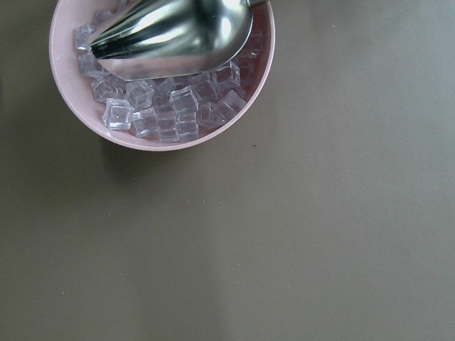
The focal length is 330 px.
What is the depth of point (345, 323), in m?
0.35
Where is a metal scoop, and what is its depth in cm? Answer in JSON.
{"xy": [158, 38], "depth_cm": 28.2}
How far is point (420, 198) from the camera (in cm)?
35.2
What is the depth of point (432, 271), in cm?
34.6
